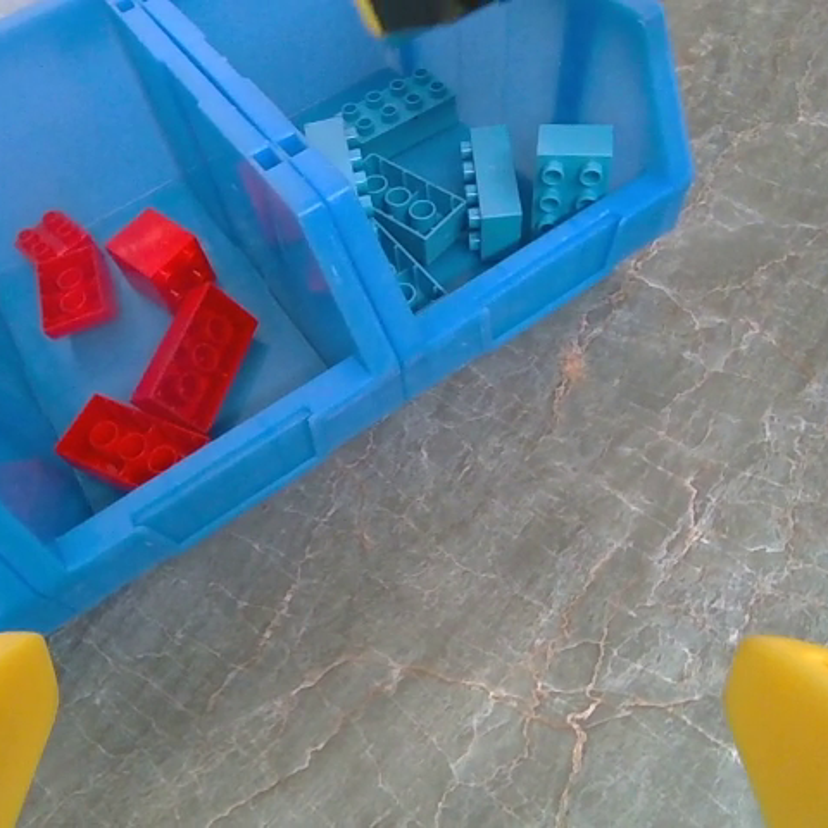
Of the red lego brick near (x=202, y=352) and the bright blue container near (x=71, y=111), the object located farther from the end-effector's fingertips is the bright blue container.
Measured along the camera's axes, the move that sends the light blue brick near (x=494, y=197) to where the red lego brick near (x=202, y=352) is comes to 13.5 centimeters to the left, 7.5 centimeters down and 1.1 centimeters back.
